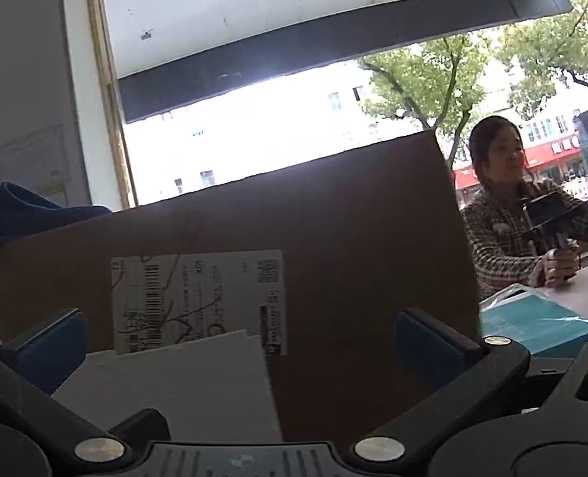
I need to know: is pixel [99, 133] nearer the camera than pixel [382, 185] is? Nope.
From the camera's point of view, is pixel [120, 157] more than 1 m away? Yep.
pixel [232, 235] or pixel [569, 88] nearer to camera Pixel [232, 235].
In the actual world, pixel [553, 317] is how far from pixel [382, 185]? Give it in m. About 0.44 m.
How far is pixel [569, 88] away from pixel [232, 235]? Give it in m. About 4.36 m.
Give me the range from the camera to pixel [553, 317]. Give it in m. About 0.61 m.
